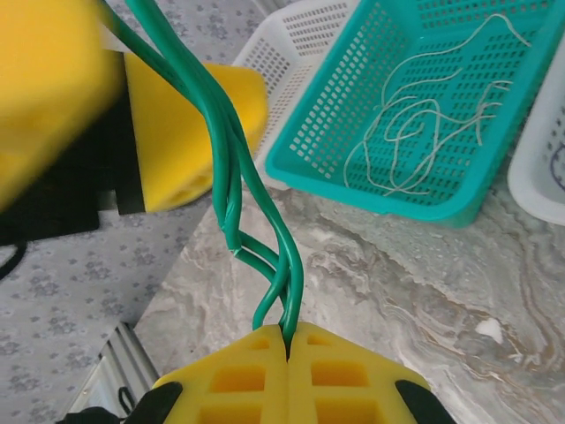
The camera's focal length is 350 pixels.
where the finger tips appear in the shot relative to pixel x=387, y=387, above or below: Above.
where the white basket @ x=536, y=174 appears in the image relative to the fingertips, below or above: Above.
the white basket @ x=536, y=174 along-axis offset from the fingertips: 15.6 centimeters.
